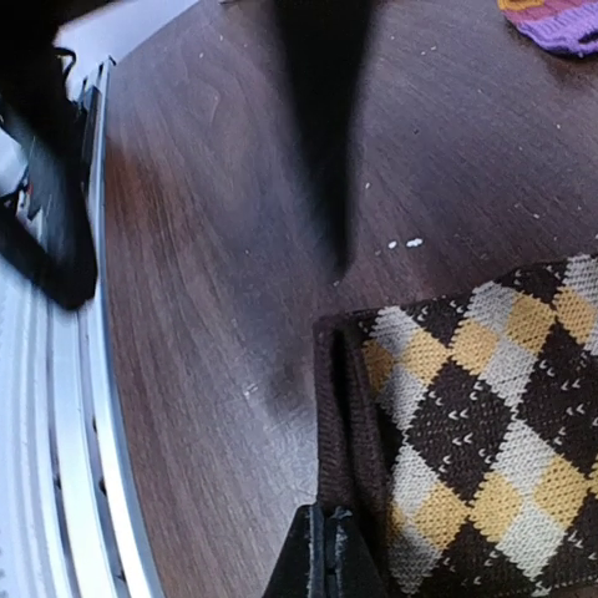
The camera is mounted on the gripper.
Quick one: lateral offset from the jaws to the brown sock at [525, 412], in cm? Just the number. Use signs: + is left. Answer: -4.5
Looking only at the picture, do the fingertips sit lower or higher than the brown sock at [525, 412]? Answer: lower
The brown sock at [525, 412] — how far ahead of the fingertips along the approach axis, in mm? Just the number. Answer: 5
